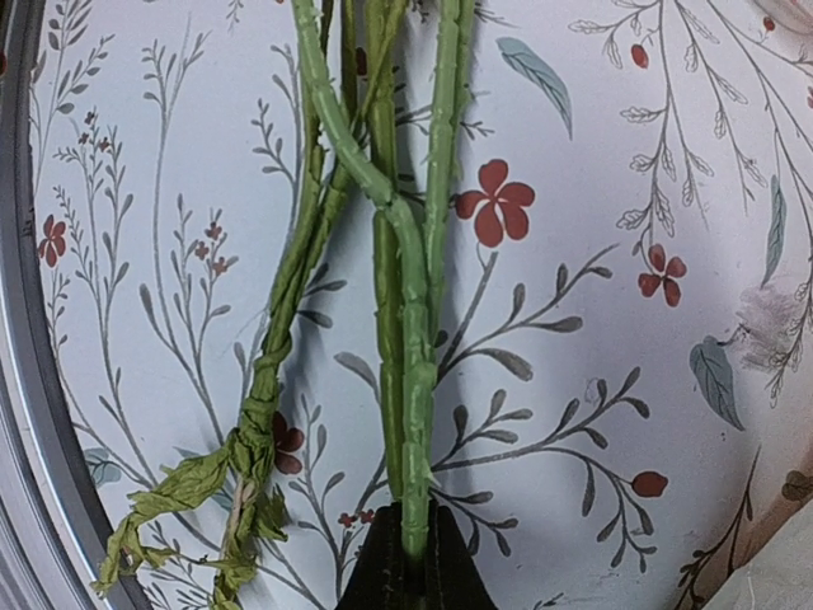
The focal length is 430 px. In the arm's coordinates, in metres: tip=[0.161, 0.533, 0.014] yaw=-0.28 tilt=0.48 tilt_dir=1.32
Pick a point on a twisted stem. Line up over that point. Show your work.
Twisted stem: pixel (261, 426)
Spot straight below the gripper: (414, 524)
Gap right in the image ≈ -0.034 m
Gap up in the image ≈ 0.025 m
Image right, in the arm's axes = (cos(yaw), sin(yaw)) = (cos(-0.28), sin(-0.28)) = (0.961, -0.276)
Image up, in the arm's axes = (-sin(yaw), cos(yaw)) = (0.276, 0.961)
Move = gap right × image right + gap up × image up = -0.034 × (0.961, -0.276) + 0.025 × (0.276, 0.961) = (-0.026, 0.033) m
Goal = tip + move = (0.161, 0.533) + (-0.026, 0.033) = (0.135, 0.566) m
Length of the move = √((-0.026)² + 0.033²) = 0.042 m
Lined up before moving (within 0.02 m)? 0.042 ≥ 0.02, so no
